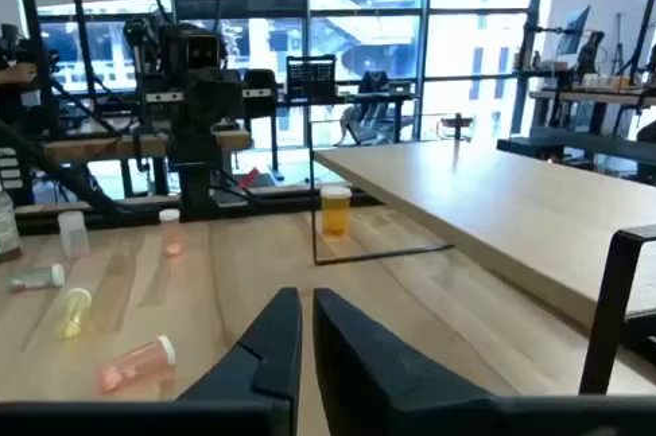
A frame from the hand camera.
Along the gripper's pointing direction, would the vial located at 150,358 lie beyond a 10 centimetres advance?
Yes
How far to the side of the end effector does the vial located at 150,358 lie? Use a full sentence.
Centering the tool tip on the vial located at 150,358 calls for a sideways translation of 11.4 centimetres left.
